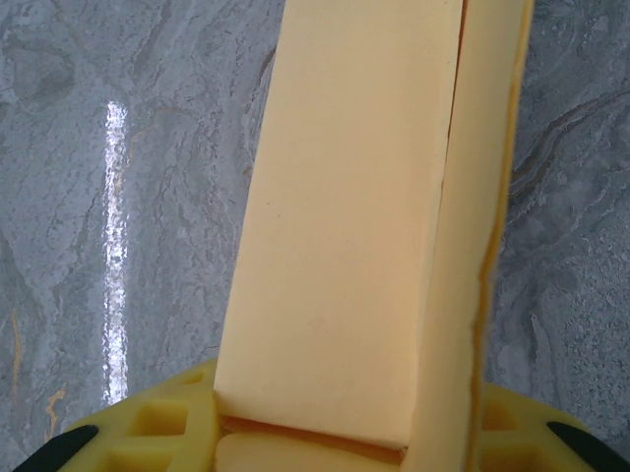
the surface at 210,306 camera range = 17.3 centimeters
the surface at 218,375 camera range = 7.2 centimeters
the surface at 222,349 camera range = 7.2 centimeters
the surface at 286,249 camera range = 7.4 centimeters
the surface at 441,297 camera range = 6.8 centimeters
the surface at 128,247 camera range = 17.4 centimeters
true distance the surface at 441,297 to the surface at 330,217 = 2.5 centimeters
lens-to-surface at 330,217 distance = 7.4 centimeters
